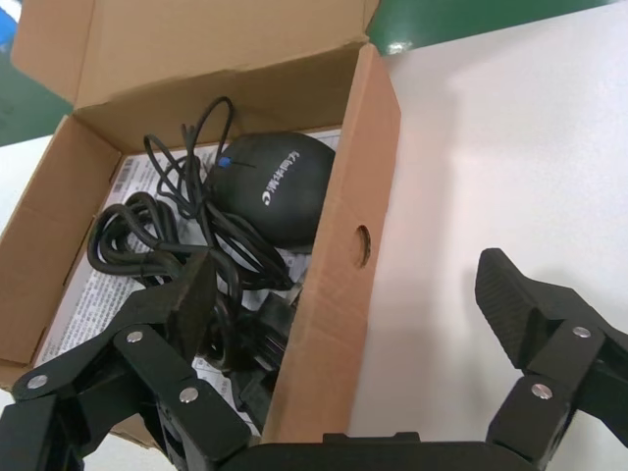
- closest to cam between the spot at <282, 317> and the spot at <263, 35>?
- the spot at <282, 317>
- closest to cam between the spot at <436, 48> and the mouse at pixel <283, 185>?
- the mouse at pixel <283, 185>
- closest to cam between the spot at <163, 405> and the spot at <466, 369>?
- the spot at <163, 405>
